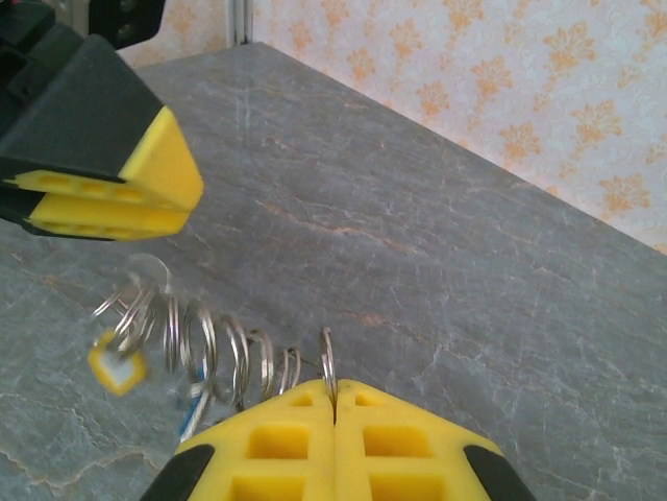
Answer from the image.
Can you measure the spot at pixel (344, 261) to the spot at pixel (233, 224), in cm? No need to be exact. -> Approx. 12 centimeters
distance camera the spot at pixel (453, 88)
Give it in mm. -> Approx. 581 millimeters
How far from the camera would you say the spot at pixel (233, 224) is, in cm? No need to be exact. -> Approx. 41 centimeters
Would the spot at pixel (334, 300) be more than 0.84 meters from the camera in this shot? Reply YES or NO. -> NO
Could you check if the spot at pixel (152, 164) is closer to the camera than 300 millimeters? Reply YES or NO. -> YES
